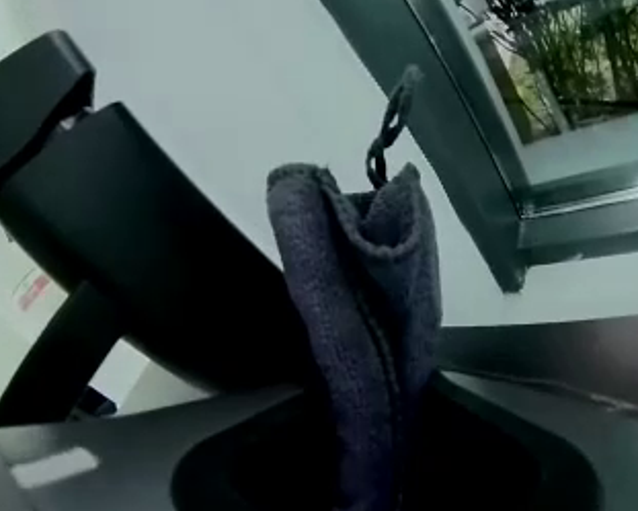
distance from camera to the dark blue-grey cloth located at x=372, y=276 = 84 millimetres
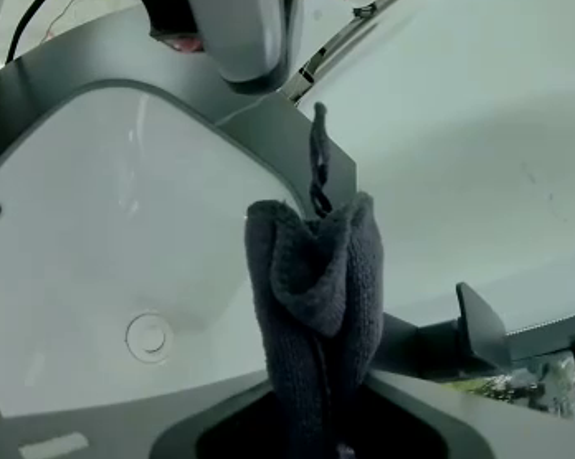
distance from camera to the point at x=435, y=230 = 310 millimetres
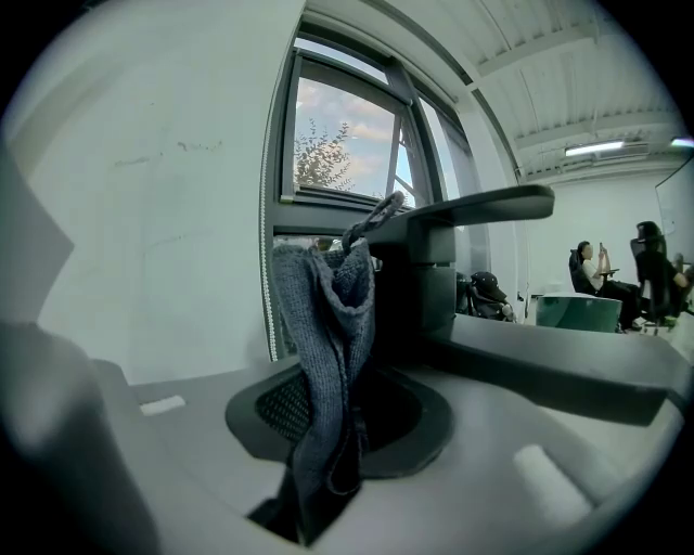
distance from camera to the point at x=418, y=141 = 724 millimetres
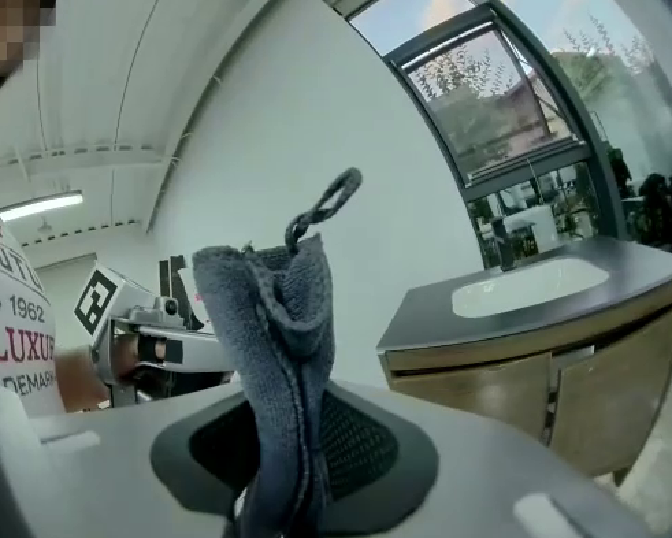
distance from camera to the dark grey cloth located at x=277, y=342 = 71 millimetres
